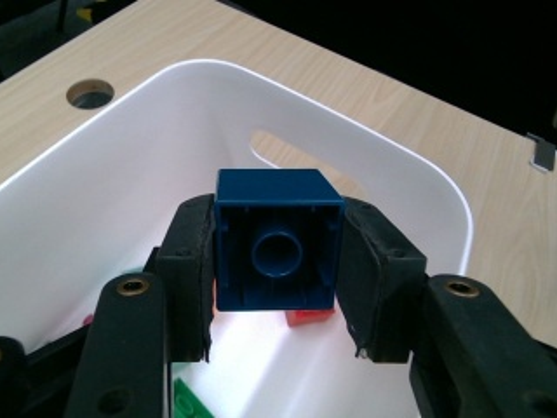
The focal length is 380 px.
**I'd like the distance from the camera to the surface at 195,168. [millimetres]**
275

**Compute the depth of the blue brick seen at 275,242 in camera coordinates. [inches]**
3.8

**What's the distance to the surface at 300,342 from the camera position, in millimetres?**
281

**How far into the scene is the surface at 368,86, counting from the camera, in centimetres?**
47.6

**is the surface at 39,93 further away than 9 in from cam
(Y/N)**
Y

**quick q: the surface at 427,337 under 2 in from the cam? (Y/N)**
N

